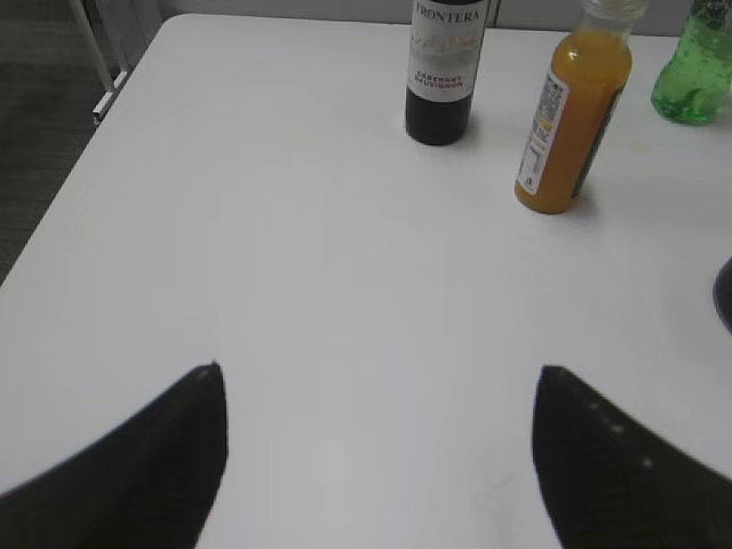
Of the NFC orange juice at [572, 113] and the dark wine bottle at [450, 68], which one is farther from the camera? the dark wine bottle
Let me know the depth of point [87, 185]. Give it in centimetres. 51.1 cm
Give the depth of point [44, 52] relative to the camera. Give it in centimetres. 200.8 cm
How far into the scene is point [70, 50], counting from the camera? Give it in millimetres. 2010 mm
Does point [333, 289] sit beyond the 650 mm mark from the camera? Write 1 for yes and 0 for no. 0
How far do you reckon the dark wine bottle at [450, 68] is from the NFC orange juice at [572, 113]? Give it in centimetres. 12.0 cm
